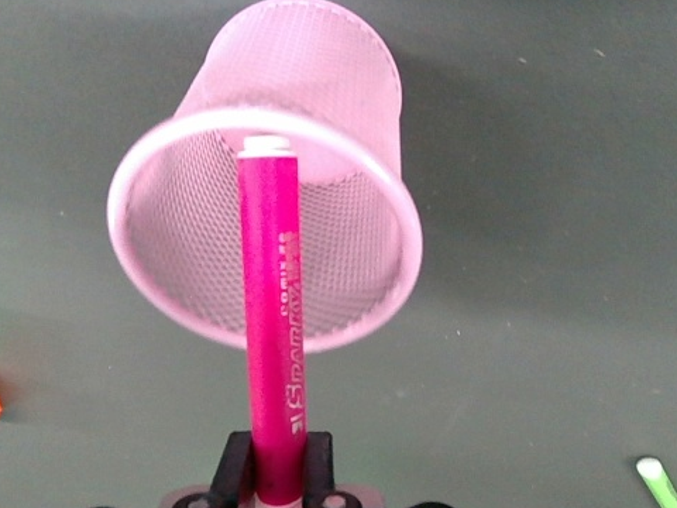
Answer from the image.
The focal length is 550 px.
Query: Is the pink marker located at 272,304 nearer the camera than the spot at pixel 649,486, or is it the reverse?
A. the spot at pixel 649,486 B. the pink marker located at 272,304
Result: B
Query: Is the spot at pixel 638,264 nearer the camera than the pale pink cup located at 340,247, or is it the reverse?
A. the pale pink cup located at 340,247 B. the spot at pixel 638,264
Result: A
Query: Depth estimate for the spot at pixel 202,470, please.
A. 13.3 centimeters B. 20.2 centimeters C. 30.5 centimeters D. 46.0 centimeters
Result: D
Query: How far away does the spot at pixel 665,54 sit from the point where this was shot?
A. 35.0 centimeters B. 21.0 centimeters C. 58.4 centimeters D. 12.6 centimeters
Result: B
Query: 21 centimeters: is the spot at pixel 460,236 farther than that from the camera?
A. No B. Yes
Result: B
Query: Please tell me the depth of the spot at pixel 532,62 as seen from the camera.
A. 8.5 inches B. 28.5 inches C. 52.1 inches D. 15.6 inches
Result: A
